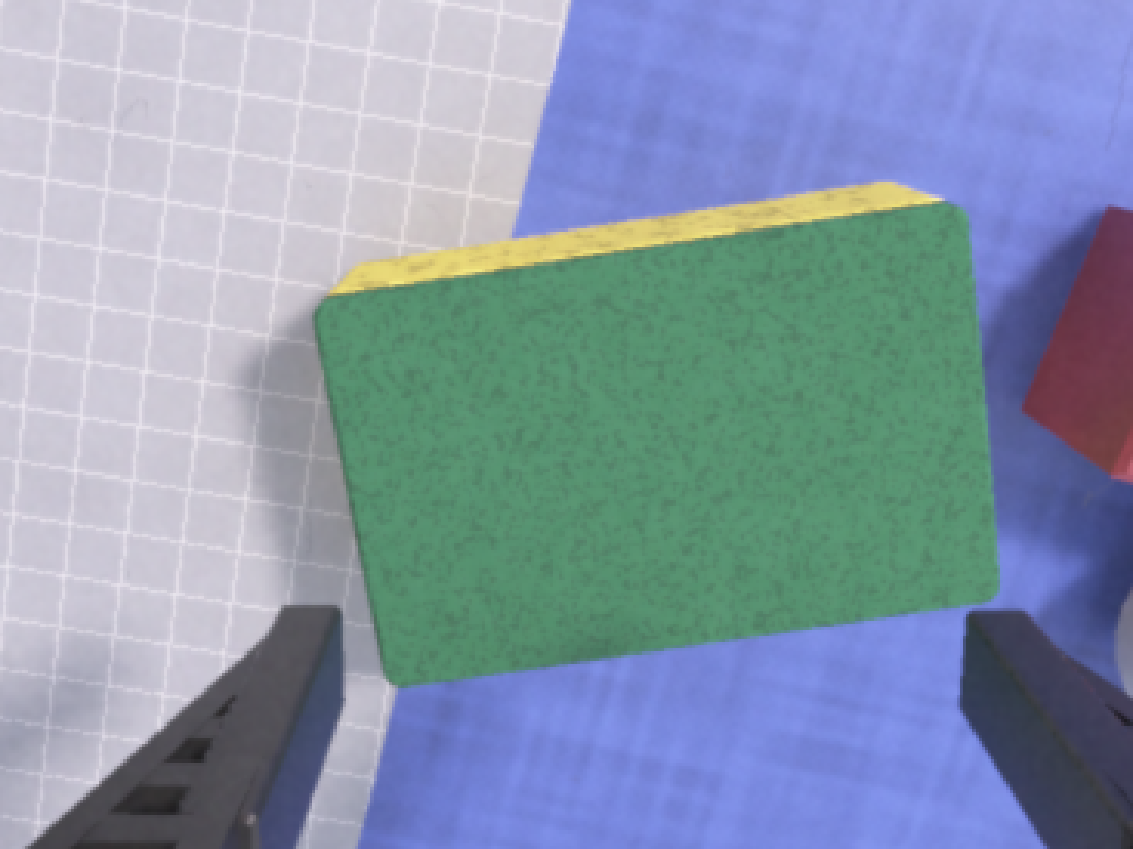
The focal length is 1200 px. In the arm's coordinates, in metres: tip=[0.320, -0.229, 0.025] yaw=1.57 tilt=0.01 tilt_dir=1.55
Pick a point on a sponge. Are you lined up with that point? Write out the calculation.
Sponge: at (665, 433)
Going straight down, the gripper lands at: (615, 461)
Error right in the picture ≈ 0.007 m
Error up in the picture ≈ 0.004 m
Picture right, in the arm's axes = (cos(yaw), sin(yaw)) = (cos(1.57), sin(1.57)) = (0.001, 1.000)
Picture up, in the arm's axes = (-sin(yaw), cos(yaw)) = (-1.000, 0.001)
Move = error right × picture right + error up × picture up = 0.007 × (0.001, 1.000) + 0.004 × (-1.000, 0.001) = (-0.004, 0.007) m
Goal = tip + move = (0.320, -0.229) + (-0.004, 0.007) = (0.316, -0.222) m
Distance to move = √((-0.004)² + 0.007²) = 0.008 m
Lined up (within 0.02 m)? 0.008 < 0.02, so yes
